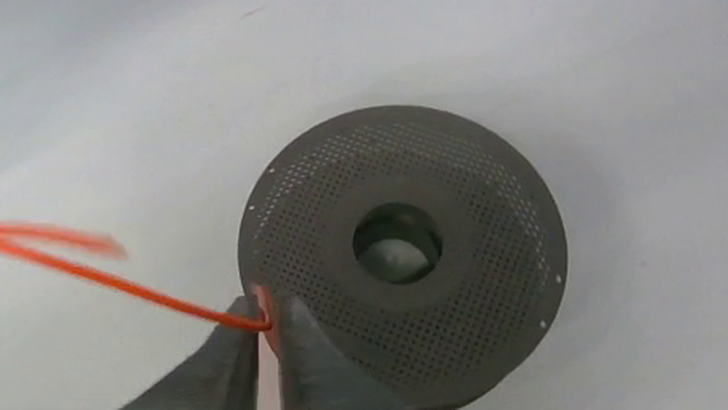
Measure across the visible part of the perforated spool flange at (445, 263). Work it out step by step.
Actual size ≈ 19.8 cm
Opposite edges: (283, 150), (543, 332)
Size in the image = √((543 − 283)² + (332 − 150)²) = 317 px
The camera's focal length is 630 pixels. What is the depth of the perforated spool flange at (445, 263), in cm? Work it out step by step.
Distance = focal length × actual size ÷ size in the image = 630 × 19.8 ÷ 317 = 39.4 cm
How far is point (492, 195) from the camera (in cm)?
39.3
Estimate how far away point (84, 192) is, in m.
0.510
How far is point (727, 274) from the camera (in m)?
0.418
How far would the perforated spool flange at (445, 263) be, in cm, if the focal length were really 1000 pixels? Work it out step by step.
Distance = focal length × actual size ÷ size in the image = 1000 × 19.8 ÷ 317 = 62.5 cm
